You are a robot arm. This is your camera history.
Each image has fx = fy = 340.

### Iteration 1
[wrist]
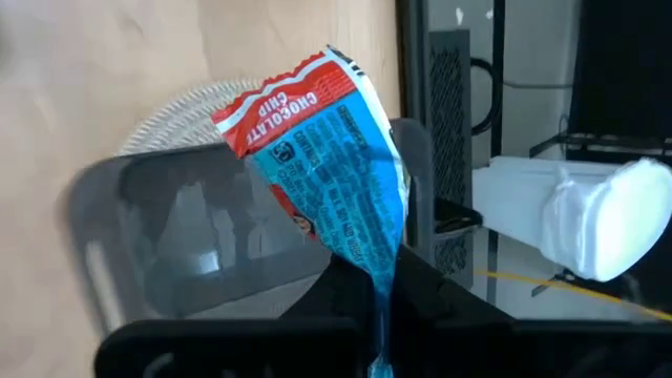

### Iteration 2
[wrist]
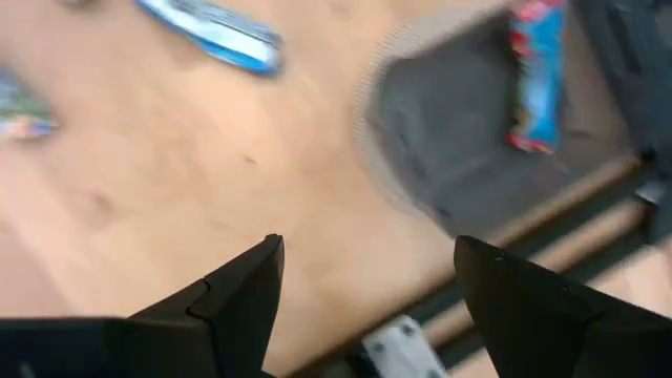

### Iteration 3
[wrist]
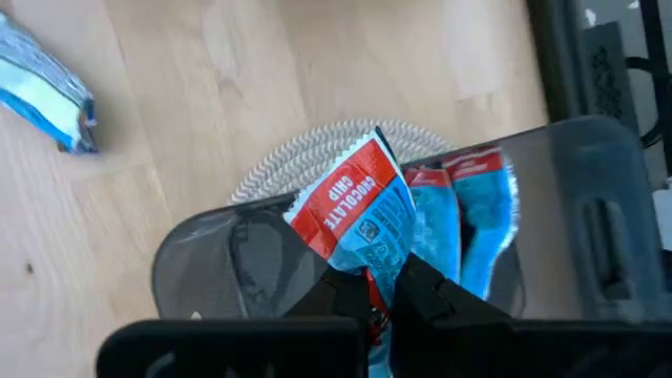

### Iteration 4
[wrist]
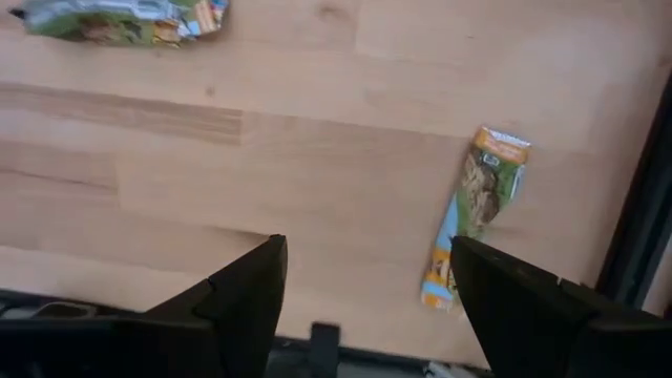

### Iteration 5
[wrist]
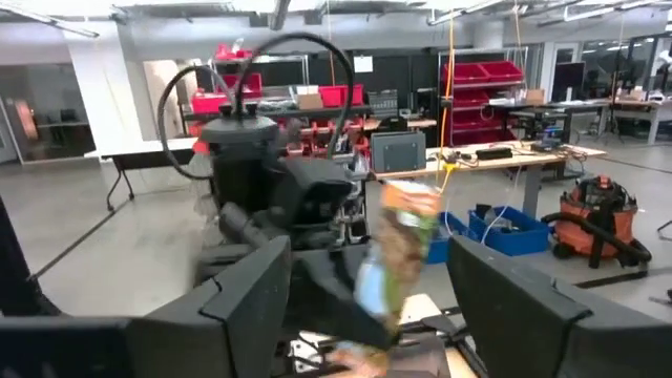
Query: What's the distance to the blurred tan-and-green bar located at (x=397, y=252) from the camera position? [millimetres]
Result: 183 mm.
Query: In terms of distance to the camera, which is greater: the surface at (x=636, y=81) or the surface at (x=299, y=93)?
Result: The surface at (x=636, y=81).
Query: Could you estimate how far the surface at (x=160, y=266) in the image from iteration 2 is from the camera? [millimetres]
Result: 305 mm.
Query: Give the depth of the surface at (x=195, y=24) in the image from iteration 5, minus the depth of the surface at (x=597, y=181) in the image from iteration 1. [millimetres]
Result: 3961 mm.
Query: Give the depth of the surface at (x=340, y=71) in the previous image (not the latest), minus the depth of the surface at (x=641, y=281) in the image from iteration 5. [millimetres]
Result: -2000 mm.
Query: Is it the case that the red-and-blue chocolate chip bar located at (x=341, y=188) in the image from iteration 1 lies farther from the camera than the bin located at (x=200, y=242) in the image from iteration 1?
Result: No.
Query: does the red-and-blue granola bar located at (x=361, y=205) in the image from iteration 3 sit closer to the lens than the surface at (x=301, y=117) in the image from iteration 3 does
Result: Yes.
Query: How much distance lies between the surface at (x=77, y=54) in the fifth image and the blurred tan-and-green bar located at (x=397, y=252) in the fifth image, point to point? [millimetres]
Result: 6026 mm.
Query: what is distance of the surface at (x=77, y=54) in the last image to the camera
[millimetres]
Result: 4625 mm.
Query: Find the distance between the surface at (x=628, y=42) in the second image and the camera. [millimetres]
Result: 307 mm.
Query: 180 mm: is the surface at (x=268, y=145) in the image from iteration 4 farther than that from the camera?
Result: Yes.
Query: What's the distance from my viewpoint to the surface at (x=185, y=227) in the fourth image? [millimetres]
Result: 284 mm.
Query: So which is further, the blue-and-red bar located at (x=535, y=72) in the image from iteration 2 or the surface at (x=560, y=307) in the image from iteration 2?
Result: The blue-and-red bar located at (x=535, y=72) in the image from iteration 2.
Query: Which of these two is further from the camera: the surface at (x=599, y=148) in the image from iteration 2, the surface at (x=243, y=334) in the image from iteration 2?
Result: The surface at (x=599, y=148) in the image from iteration 2.
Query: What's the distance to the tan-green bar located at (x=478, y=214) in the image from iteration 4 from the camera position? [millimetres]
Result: 252 mm.
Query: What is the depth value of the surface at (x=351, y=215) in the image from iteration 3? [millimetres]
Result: 82 mm.
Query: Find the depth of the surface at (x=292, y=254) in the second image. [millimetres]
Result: 316 mm.
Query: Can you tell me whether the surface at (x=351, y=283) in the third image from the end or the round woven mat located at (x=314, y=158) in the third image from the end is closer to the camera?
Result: The surface at (x=351, y=283) in the third image from the end.
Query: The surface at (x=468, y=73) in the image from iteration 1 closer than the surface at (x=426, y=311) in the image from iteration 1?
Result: No.
